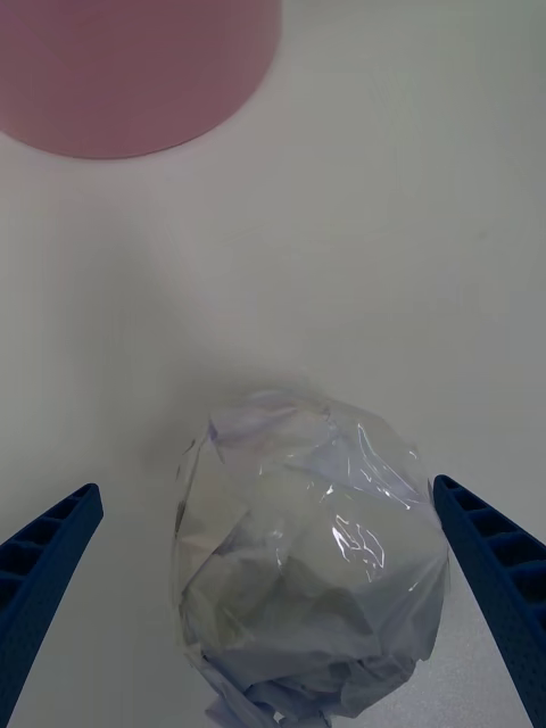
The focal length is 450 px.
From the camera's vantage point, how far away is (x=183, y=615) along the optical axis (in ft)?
0.32

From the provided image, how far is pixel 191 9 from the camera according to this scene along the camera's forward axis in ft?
0.46

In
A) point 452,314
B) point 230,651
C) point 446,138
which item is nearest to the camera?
point 230,651

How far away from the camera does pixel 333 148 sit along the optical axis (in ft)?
0.62

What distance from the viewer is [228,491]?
9.7 centimetres

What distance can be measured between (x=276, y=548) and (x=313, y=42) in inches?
8.59

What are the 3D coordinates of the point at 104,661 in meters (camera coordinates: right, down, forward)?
(-0.054, 0.095, 0.142)

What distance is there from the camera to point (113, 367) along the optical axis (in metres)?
0.17

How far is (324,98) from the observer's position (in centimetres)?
19.5

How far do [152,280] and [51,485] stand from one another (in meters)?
0.08

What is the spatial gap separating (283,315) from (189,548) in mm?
95

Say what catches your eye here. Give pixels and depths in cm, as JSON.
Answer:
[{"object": "trash", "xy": [307, 547], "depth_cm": 8.9}]

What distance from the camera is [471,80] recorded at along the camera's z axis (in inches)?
7.80

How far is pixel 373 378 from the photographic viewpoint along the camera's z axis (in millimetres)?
163

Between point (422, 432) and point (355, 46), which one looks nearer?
point (422, 432)

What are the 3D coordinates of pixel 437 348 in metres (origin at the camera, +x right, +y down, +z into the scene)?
(0.062, -0.007, 0.166)

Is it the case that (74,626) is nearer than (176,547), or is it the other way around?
(176,547)

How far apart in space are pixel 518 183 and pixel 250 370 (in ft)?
0.45
